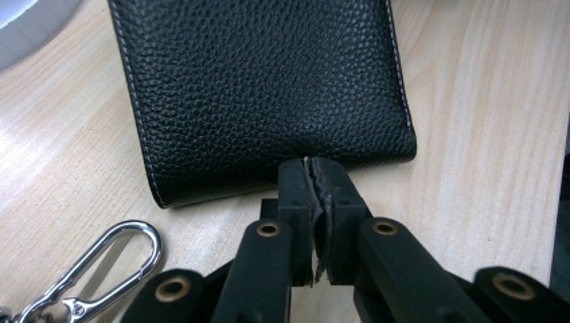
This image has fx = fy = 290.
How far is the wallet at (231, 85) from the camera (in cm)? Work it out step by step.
Physical size ~ 10.1 cm
Edge pixels: (132, 105), (396, 53)
Size in pixels = sqrt((396 - 132)**2 + (105 - 53)**2) = 269 px
Distance = focal length * physical size / size in pixels = 290 * 10.1 / 269 = 10.9 cm
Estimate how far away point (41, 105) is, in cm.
13.4
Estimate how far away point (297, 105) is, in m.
0.108
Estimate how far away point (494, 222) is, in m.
0.107
